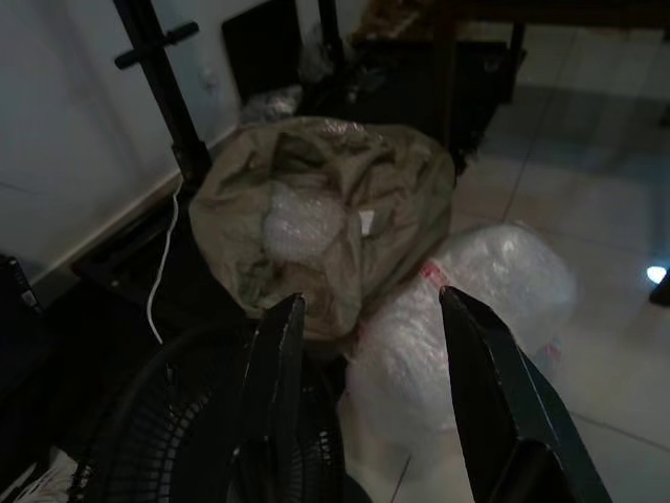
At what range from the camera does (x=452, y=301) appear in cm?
10.5

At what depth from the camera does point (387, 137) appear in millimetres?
929

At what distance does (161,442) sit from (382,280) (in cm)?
45.6

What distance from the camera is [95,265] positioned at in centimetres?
108.9

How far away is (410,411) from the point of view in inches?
29.56

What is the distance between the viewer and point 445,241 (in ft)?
2.898

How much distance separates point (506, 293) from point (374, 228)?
26.6 cm

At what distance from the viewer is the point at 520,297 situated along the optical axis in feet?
2.483

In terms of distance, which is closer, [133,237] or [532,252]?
[532,252]

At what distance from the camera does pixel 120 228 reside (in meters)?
1.152

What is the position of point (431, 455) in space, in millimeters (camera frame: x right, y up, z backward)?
(187, -409, -849)

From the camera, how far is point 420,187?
2.706ft

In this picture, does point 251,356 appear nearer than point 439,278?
Yes

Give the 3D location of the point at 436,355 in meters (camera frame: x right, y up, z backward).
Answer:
(0.165, -0.178, -0.723)

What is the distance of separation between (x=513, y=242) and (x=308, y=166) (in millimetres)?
437

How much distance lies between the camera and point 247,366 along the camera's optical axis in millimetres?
81

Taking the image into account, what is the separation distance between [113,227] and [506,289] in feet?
3.503

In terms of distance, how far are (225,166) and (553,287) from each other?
0.652 m

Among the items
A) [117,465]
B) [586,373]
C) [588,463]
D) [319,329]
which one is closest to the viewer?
[588,463]

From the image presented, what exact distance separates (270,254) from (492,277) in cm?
40.5

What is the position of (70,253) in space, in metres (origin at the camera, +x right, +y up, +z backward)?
(-0.736, -0.005, -1.163)

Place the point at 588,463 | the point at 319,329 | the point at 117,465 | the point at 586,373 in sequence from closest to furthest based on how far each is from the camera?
the point at 588,463 → the point at 117,465 → the point at 319,329 → the point at 586,373

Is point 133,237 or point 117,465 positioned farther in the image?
point 133,237
